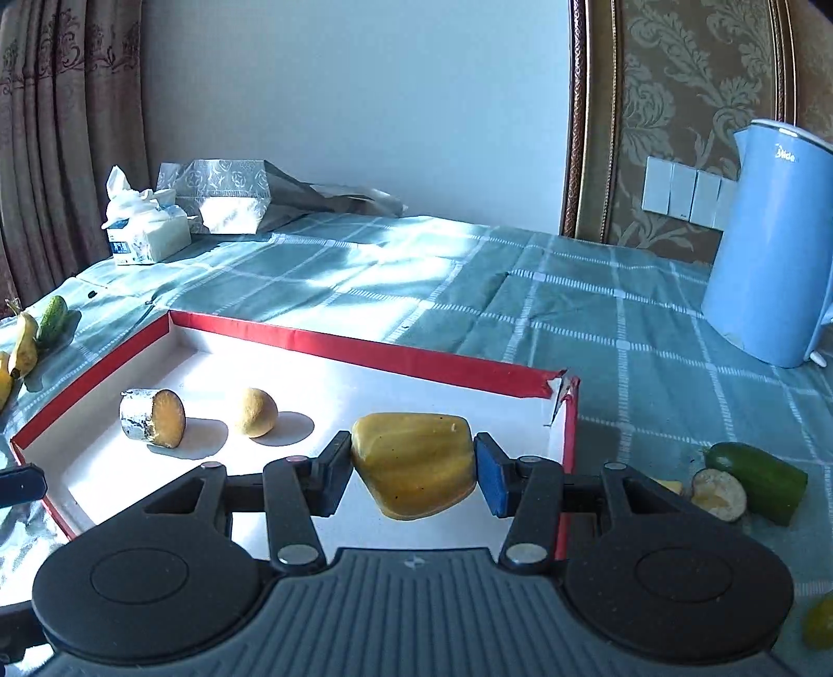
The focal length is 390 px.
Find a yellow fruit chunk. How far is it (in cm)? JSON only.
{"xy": [415, 461], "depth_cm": 12.0}
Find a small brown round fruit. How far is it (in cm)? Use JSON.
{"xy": [255, 410], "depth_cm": 20.1}
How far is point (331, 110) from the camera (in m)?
0.704
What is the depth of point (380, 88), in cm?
63.8
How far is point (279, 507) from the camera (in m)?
0.070
